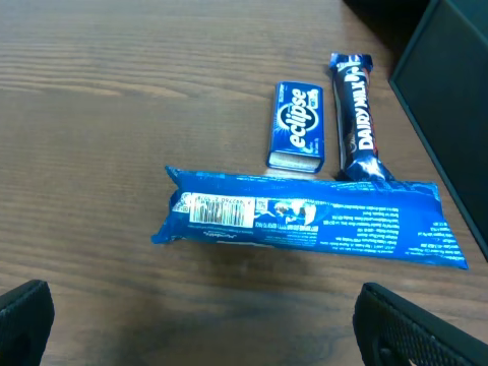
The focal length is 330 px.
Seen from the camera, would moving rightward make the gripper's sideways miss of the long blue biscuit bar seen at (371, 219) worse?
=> no
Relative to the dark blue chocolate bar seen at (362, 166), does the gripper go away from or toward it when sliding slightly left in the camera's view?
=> away from
